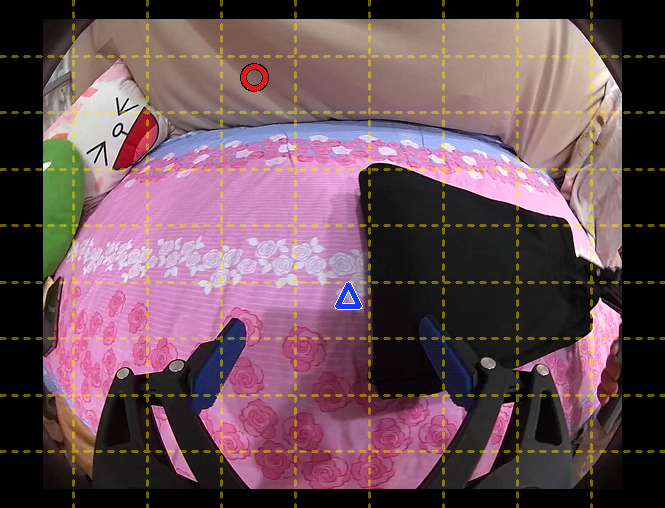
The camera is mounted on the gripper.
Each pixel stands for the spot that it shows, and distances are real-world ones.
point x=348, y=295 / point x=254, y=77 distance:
472mm.
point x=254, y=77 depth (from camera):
342mm.
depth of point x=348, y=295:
197mm.
